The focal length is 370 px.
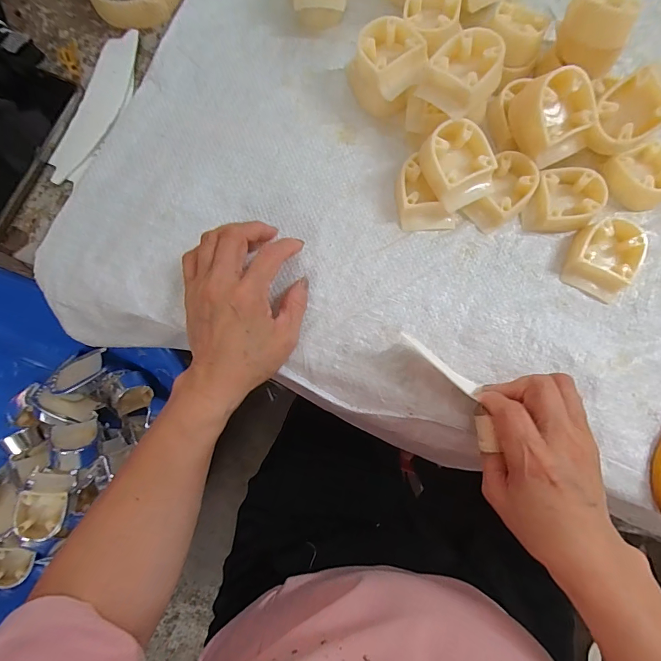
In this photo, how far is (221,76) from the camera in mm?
343

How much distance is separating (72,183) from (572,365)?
1.432 ft

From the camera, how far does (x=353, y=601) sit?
250mm

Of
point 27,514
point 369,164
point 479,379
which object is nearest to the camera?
point 479,379

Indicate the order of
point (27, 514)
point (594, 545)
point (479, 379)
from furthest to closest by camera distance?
point (27, 514)
point (479, 379)
point (594, 545)

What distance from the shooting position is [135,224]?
30.6 centimetres

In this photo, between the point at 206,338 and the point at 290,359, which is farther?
the point at 290,359

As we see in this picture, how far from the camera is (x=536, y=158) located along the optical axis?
0.296 m

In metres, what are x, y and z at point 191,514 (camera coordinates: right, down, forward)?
(-0.099, 0.131, 0.266)

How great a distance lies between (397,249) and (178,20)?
30.2 centimetres

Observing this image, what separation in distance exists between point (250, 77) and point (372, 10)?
13.3 centimetres

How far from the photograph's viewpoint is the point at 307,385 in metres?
0.298

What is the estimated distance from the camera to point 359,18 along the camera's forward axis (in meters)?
0.350

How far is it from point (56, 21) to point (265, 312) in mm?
375

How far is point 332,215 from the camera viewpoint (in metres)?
0.317

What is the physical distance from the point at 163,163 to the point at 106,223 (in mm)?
69

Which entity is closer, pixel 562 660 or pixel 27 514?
pixel 562 660

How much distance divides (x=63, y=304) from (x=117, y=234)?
0.233 ft

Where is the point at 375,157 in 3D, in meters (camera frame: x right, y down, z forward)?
(0.040, -0.151, 0.325)

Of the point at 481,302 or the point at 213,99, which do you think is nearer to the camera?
the point at 481,302

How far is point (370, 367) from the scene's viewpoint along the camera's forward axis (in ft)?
0.955

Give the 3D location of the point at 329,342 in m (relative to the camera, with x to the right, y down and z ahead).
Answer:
(-0.001, 0.010, 0.293)

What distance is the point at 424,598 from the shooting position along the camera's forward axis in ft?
0.837
